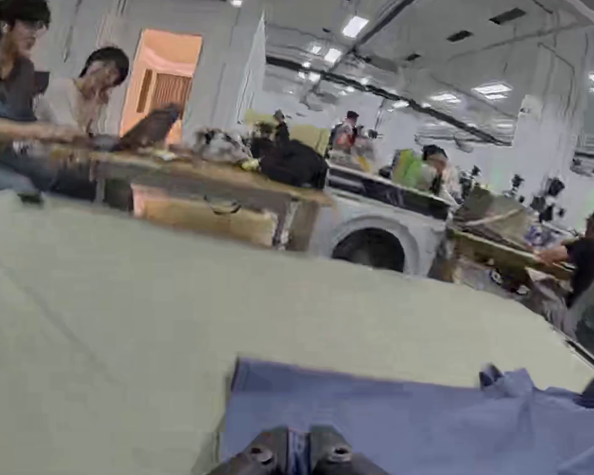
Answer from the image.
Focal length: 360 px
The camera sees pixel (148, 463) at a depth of 0.9 feet.
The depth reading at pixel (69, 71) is 15.2 feet.
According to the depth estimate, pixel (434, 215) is 5.0 feet from the camera.
